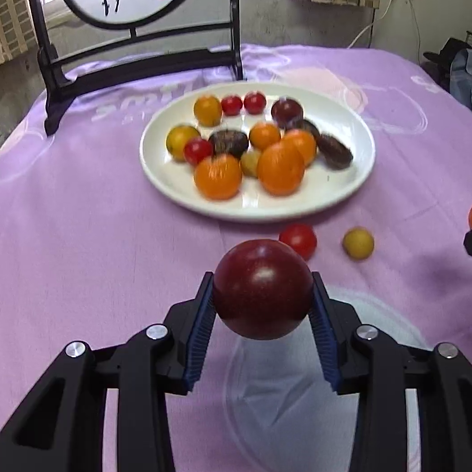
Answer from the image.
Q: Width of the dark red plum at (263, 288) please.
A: about 3.9 cm
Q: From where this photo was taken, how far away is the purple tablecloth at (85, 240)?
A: about 22.7 cm
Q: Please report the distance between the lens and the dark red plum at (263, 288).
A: about 9.7 cm
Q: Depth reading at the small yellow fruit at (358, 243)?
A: about 21.2 cm
